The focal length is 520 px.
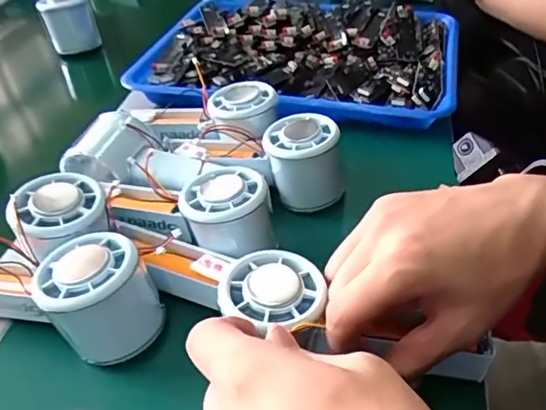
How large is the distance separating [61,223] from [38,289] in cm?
5.4

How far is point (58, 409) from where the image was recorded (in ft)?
0.986

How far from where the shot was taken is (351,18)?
2.065 feet

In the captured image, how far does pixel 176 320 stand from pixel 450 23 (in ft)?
1.641

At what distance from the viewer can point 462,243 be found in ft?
0.780

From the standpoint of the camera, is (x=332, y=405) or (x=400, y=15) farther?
(x=400, y=15)

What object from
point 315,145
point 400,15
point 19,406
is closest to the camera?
point 19,406

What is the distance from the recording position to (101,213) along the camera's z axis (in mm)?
348

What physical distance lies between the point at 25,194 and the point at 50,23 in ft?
1.241

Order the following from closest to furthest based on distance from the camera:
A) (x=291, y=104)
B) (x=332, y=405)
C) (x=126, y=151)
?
(x=332, y=405) → (x=126, y=151) → (x=291, y=104)

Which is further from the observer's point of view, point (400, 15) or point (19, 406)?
point (400, 15)

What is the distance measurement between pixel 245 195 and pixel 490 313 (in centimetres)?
16.8

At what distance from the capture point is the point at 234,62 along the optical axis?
22.50 inches

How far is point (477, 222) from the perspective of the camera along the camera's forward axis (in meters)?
0.248

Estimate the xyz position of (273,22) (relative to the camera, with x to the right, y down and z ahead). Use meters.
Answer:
(0.001, -0.208, 0.605)

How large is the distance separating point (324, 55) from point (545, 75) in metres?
0.326

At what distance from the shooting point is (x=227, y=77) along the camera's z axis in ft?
1.873

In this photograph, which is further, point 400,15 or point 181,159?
point 400,15

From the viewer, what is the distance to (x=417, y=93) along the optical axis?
51.8 cm

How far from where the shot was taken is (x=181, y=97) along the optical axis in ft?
1.775

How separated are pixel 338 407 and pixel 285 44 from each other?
51.1 centimetres

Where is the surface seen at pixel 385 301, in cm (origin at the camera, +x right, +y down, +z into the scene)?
(5.2, 4.4, 23.7)

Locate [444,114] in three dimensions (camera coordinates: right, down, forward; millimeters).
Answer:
(161, -85, 477)
